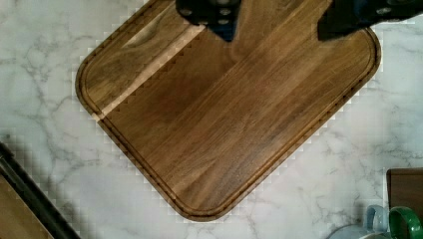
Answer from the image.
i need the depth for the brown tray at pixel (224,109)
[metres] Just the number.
0.448
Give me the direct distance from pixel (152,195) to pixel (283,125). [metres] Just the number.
0.215
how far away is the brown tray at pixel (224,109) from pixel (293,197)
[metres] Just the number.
0.160
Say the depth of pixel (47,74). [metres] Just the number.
0.478
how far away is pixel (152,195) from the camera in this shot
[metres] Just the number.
0.447
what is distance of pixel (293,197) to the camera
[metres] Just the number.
0.441
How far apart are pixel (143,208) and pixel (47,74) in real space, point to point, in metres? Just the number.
0.254
